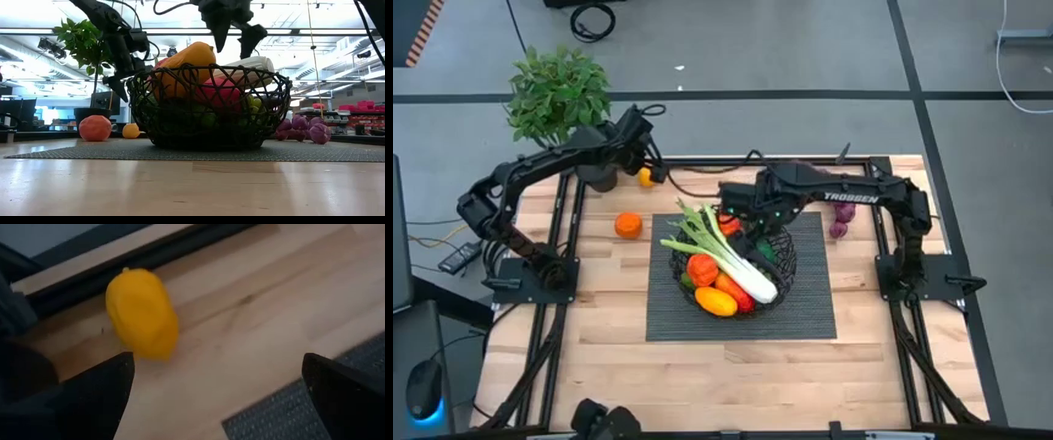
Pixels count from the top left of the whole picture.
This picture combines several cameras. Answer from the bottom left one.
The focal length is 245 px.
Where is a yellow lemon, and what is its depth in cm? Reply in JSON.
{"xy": [142, 323], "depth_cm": 18.5}
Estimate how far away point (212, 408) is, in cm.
23.0
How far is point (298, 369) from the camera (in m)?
0.241
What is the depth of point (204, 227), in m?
0.226
